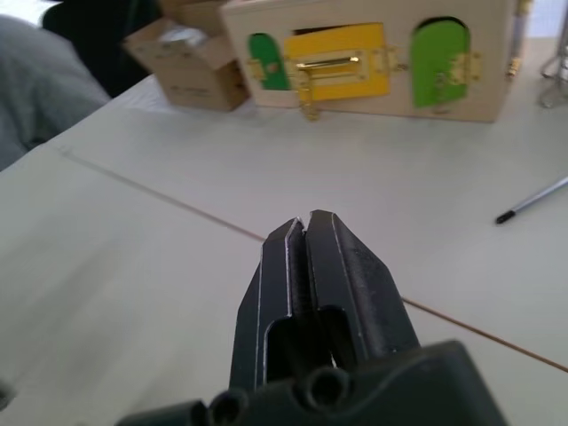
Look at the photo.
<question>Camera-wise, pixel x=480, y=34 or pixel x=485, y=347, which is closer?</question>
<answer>Pixel x=485, y=347.</answer>
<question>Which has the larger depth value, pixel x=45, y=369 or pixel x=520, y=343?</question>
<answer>Pixel x=45, y=369.</answer>
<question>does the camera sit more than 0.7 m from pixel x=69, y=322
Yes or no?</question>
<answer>No.</answer>
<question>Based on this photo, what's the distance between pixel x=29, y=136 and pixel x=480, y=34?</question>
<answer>About 0.958 m.</answer>
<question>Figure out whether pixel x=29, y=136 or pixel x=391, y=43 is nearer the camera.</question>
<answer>Pixel x=391, y=43.</answer>
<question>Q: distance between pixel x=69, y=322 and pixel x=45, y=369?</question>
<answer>About 0.043 m.</answer>
